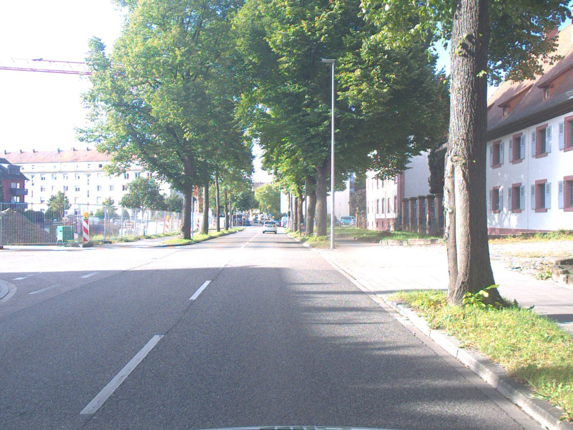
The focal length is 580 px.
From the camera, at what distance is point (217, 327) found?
7.85 m

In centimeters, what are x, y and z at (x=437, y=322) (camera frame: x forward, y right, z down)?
(741, 191, 130)

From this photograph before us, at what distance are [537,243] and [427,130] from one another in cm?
1062

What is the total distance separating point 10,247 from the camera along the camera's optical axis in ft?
87.2

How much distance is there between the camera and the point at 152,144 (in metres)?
36.0

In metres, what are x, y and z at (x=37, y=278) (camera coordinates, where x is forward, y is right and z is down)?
(14.80, -6.44, 1.55)

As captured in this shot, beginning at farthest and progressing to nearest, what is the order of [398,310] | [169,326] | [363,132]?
[363,132]
[398,310]
[169,326]

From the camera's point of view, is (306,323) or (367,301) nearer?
(306,323)

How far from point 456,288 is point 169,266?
10.6m

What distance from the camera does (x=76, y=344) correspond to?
6.86m

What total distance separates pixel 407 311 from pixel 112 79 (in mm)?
27741

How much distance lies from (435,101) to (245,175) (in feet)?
157

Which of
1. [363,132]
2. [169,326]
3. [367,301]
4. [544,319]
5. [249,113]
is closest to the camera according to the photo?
[544,319]

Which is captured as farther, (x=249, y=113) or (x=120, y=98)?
(x=249, y=113)

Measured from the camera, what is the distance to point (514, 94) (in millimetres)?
38698

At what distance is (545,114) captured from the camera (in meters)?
32.0

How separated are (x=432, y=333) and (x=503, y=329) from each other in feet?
3.15

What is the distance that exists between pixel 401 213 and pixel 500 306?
6146 centimetres

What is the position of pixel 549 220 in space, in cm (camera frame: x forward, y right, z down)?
(3210, 1444, 26)

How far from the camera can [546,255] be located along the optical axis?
17624 millimetres

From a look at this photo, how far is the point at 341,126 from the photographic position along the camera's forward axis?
104ft

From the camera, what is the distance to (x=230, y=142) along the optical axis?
1777 inches
